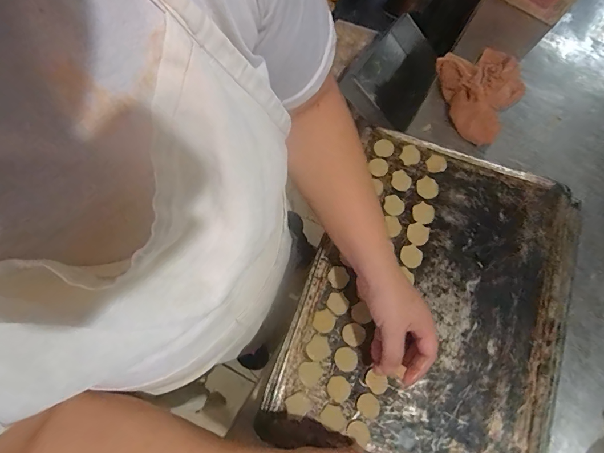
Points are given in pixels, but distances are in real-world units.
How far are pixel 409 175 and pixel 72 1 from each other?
48.9cm

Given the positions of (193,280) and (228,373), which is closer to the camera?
(193,280)

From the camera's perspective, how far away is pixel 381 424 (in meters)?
0.463

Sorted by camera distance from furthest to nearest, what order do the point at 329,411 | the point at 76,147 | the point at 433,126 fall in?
the point at 433,126
the point at 329,411
the point at 76,147

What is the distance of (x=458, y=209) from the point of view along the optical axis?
1.801 ft

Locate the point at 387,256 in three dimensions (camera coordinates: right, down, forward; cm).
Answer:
(9.4, 3.3, 40.1)

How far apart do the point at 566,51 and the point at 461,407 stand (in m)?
0.668

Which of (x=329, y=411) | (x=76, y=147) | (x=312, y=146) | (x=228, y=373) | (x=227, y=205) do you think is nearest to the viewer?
(x=76, y=147)

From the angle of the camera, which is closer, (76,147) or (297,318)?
(76,147)

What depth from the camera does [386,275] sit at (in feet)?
1.315

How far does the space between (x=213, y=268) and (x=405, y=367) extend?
0.993 feet

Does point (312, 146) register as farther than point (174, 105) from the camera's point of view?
Yes

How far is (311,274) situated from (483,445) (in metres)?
0.306

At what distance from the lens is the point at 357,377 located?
479 mm

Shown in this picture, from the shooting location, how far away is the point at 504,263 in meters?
0.520

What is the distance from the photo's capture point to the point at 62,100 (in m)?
0.160

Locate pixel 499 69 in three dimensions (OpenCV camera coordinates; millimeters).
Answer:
(338, -268, 619)

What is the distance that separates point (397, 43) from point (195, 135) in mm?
929

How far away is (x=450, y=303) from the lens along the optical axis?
50.9 centimetres

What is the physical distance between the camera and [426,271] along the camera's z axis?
52.4cm

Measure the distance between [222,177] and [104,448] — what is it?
0.264 m

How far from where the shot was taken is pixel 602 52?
2.223 feet

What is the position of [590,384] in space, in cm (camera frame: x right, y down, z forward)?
(40.3, 22.1, 50.3)
